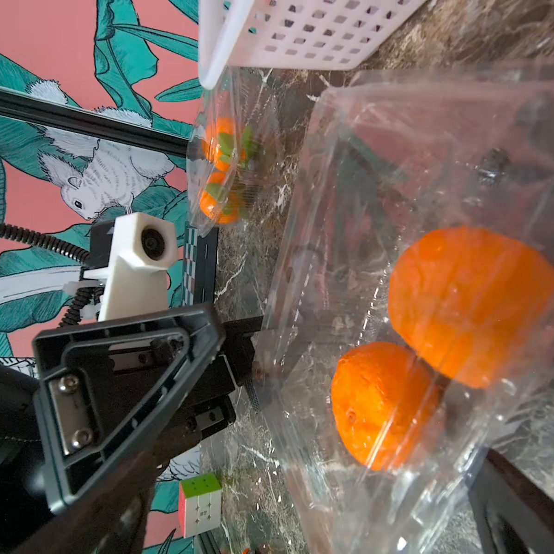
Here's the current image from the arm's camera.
In the comparison of the white basket near (263, 33) and the orange near (383, 393), the gripper's nearest is the orange.
